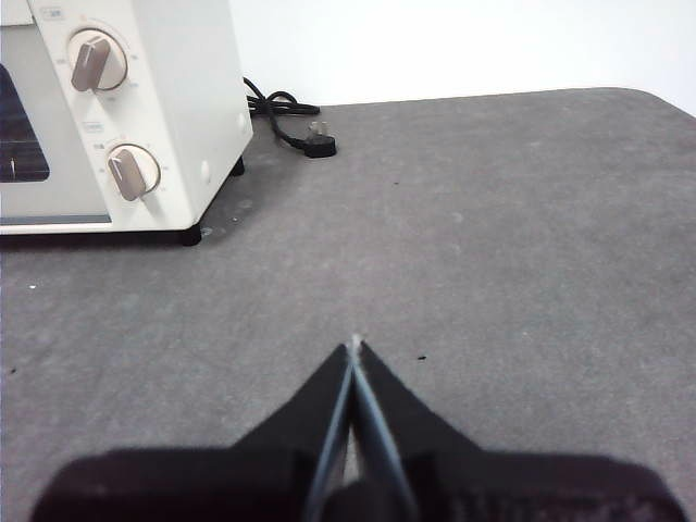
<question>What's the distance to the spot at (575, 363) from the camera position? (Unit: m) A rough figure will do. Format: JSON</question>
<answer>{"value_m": 0.28}</answer>
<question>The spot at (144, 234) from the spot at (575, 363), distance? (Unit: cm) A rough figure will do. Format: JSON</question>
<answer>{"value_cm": 35}</answer>
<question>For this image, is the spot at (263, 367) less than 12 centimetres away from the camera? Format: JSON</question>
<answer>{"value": false}</answer>
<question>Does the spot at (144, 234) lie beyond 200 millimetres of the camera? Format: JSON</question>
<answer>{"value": true}</answer>
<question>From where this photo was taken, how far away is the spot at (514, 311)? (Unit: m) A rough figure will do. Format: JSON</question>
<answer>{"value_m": 0.32}</answer>
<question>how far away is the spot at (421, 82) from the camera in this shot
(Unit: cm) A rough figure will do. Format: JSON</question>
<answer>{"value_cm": 70}</answer>
